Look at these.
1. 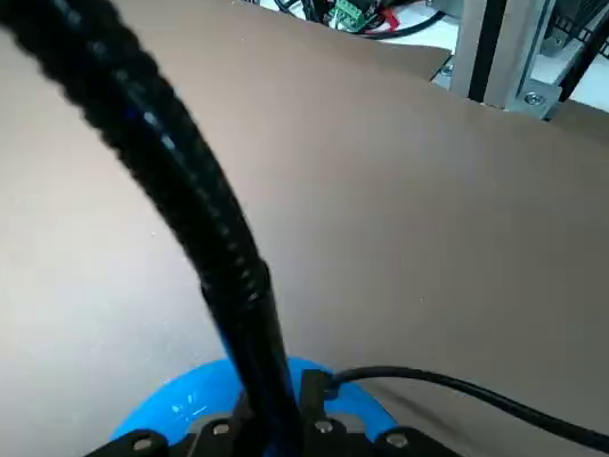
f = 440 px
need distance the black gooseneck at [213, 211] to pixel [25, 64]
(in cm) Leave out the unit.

43.0

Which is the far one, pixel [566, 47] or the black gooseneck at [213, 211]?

pixel [566, 47]

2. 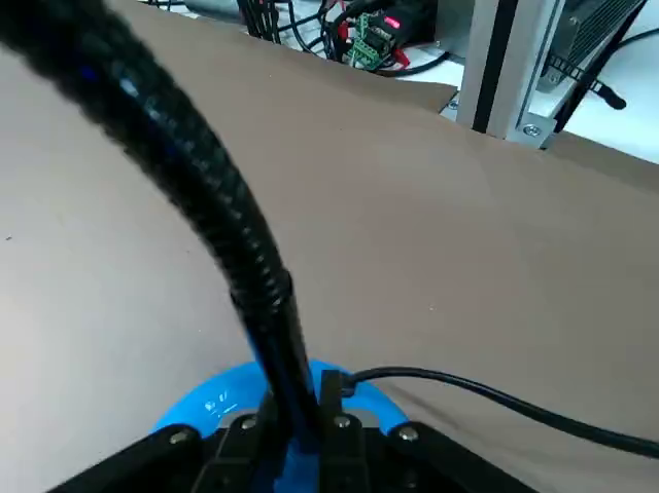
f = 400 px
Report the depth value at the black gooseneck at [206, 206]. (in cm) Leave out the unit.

5.3

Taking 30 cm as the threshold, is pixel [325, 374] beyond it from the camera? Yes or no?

No

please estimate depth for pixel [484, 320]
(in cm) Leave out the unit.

20.6

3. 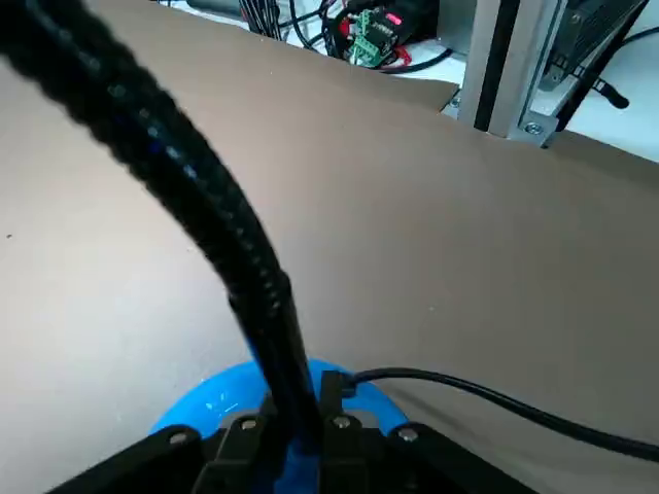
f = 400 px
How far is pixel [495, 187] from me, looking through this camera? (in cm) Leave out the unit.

25.6

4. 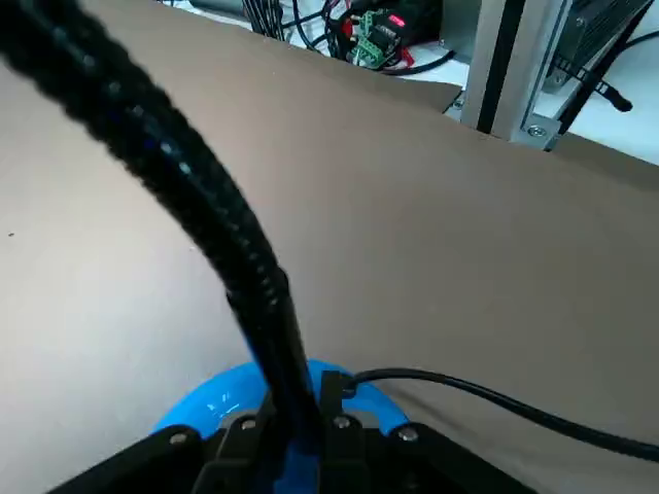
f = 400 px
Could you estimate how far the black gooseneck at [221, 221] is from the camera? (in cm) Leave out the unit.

5.5

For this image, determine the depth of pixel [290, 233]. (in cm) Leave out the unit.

25.4

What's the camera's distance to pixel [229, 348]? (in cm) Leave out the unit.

21.3

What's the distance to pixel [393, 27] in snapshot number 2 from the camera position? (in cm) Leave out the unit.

36.7

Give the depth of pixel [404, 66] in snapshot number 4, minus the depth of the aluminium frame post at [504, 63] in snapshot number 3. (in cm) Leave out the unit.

14.0

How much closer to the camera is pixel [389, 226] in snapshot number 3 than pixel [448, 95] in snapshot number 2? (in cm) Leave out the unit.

7.1

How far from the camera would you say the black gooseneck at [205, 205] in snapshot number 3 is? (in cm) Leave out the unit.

5.3

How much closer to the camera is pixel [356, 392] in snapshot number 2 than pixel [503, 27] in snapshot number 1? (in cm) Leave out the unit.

6.3

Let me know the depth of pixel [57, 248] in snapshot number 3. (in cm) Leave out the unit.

26.8

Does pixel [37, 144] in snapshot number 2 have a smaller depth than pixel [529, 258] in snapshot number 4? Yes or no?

No

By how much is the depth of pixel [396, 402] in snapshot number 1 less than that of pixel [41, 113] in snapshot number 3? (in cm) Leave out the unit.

18.5

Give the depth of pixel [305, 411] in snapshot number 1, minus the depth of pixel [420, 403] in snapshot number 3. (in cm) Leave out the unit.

-6.7

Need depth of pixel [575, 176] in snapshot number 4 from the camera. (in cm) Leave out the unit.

25.6

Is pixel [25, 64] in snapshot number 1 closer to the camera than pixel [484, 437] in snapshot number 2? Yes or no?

No

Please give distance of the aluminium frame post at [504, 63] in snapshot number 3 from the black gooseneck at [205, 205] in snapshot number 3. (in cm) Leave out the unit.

24.2

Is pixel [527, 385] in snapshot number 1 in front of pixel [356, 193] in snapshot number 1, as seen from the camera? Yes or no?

Yes

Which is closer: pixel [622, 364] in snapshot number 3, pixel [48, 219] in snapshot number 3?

pixel [622, 364] in snapshot number 3

